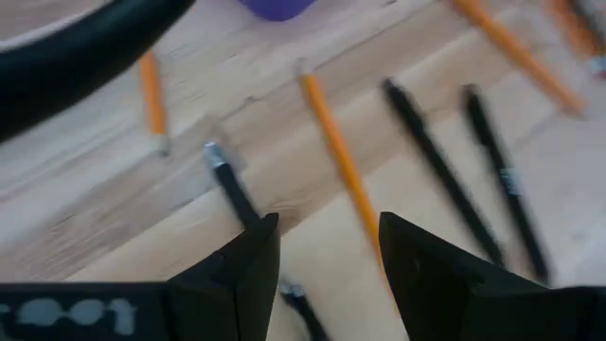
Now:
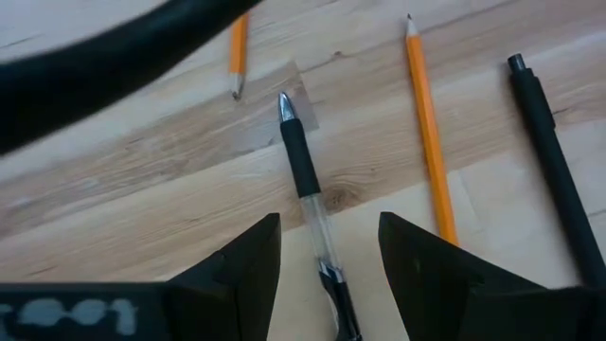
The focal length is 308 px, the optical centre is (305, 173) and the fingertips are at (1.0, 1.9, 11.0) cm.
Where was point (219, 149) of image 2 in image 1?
[158, 206]
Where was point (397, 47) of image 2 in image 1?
[295, 85]
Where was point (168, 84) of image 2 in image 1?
[89, 157]
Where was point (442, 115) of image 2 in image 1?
[346, 132]
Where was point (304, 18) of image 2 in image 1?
[211, 73]
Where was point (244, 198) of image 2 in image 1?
[196, 244]
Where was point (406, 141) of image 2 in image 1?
[323, 161]
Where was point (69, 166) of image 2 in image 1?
out of view
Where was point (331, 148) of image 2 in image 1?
[263, 180]
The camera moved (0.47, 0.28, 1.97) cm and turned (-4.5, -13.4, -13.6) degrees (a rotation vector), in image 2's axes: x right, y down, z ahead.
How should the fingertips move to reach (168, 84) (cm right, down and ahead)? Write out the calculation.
In image 1: (89, 157)
Lens distortion: small
With the camera's turn undone = (89, 157) rotated by (4.5, 13.4, 13.6) degrees = (191, 99)
Disparity in x = 191 - 168 = 23 px
Pixels from centre = 191 - 305 = -114 px
Depth = (focal length * move right - pixels from centre * move ahead) / disparity = (308 * 0.47 - (-114) * 1.97) / 23 = (144.76 - (-224.58)) / 23 = 369.34 / 23 = 16.1 cm
Right of the camera = (x - centre x) * depth / focal length = (168 - 305) * 16.1 / 308 = -7.2 cm
Down from the camera = (y - centre y) * depth / focal length = (84 - 173) * 16.1 / 308 = -4.7 cm
From the fingertips = (right, down, depth) - fingertips = (-7.2, -4.7, 16.1) - (1.0, 1.9, 11.0) = (-8.2, -6.6, 5.1) cm
Is that point where the fingertips would close? no
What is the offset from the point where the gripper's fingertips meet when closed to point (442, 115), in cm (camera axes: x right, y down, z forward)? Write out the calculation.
In image 1: (346, 132)
Lens distortion: small, but there's too little parallax to triangulate reliably
Depth by eye: about 16.0 cm
Right of the camera = (x - centre x) * depth / focal length = (442 - 305) * 16.0 / 308 = 7.1 cm
Down from the camera = (y - centre y) * depth / focal length = (115 - 173) * 16.0 / 308 = -3.0 cm
From the fingertips = (right, down, depth) - fingertips = (7.1, -3.0, 16.0) - (1.0, 1.9, 11.0) = (6.1, -4.9, 5.0) cm
Is that point where the fingertips would close? no
